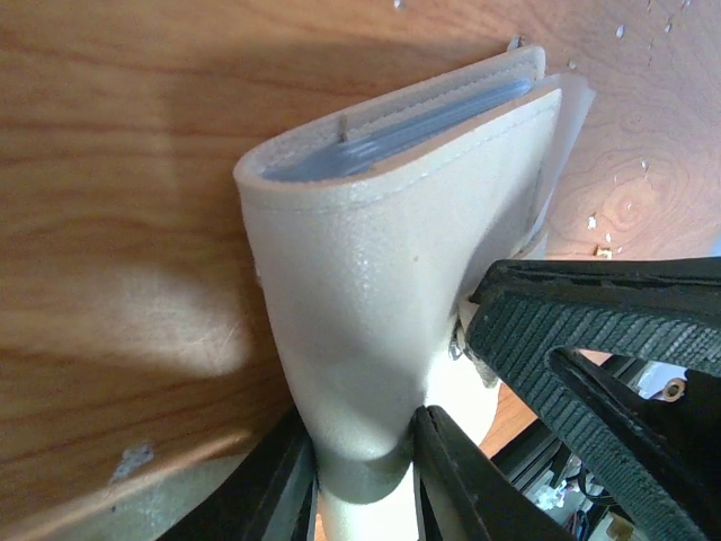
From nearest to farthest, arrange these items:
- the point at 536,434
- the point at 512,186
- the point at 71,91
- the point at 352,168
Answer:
the point at 71,91 → the point at 352,168 → the point at 512,186 → the point at 536,434

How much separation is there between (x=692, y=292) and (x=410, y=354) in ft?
0.175

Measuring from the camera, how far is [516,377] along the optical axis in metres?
0.086

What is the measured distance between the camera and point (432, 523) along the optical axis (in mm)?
83

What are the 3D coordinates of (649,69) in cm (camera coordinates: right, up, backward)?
(10.2, 7.1, -15.2)

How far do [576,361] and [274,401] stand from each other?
2.53 inches

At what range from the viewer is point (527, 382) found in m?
0.086

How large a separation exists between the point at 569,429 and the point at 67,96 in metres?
0.096

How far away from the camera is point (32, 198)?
4.6cm

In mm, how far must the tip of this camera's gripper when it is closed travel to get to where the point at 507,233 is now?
53

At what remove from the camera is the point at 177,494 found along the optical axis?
0.261 ft

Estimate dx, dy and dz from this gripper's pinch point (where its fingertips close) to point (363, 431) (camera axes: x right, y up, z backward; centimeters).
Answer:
(0.0, 0.8, 2.0)

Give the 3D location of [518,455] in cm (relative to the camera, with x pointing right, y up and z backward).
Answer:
(10.3, -11.7, -27.9)

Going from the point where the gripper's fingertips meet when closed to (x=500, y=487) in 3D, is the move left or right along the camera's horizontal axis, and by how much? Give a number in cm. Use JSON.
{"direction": "right", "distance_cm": 1.9}

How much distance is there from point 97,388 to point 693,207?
41.1cm

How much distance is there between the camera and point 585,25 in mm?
109

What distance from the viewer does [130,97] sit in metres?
0.048

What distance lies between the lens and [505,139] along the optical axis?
7.8 centimetres

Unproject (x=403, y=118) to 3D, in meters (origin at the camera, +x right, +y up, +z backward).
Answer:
(0.008, 0.025, -0.073)

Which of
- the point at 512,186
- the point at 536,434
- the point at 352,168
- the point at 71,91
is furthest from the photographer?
the point at 536,434

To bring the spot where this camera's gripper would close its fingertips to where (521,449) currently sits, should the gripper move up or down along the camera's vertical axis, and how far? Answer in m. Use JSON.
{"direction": "down", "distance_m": 0.079}

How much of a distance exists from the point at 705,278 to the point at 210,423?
0.309 feet

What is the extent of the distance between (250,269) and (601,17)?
11.2 cm

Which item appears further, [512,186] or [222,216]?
[512,186]

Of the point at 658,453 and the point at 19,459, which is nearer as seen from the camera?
the point at 19,459

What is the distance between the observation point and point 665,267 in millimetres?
84

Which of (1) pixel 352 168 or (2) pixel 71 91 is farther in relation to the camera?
(1) pixel 352 168
